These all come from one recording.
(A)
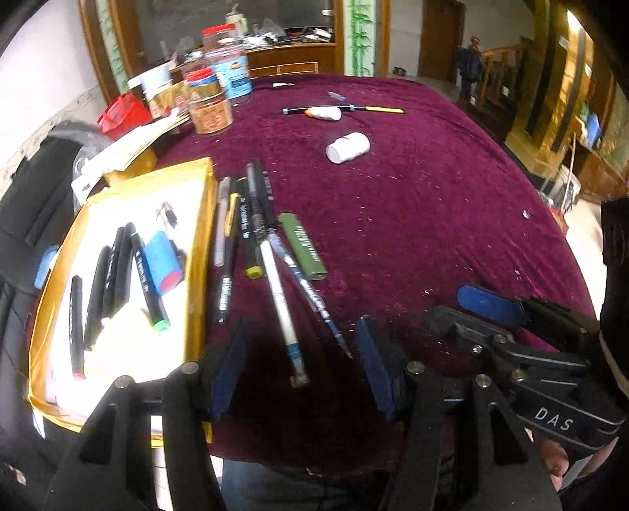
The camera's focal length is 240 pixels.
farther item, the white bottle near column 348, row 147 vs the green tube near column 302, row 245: The white bottle
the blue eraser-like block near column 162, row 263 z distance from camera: 197 mm
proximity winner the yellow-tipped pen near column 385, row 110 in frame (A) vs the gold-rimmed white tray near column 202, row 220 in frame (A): The gold-rimmed white tray
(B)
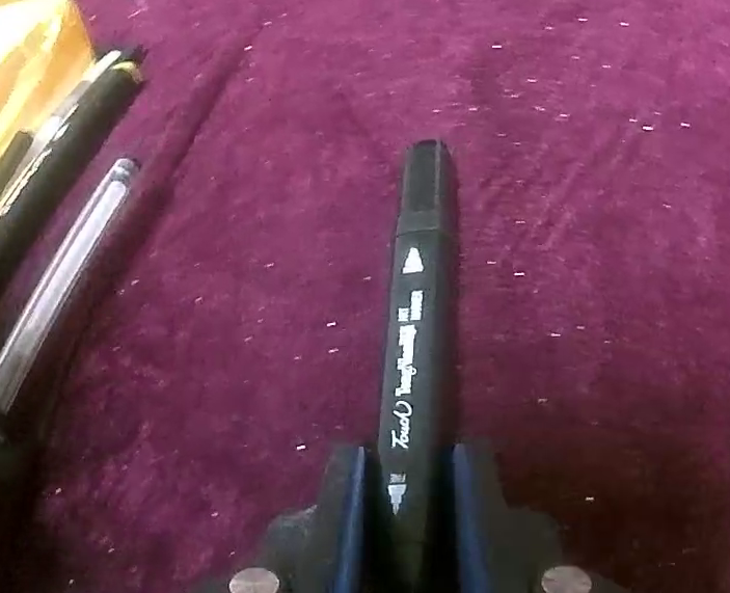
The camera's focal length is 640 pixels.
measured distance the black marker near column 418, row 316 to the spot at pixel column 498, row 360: 21 mm
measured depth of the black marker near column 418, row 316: 137 mm
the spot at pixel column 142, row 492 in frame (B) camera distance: 137 mm
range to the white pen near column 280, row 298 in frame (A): 196 mm
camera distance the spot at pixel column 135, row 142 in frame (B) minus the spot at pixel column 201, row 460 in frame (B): 84 mm
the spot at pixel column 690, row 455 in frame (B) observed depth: 117 mm
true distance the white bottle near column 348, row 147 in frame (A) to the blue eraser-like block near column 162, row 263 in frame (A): 260 mm
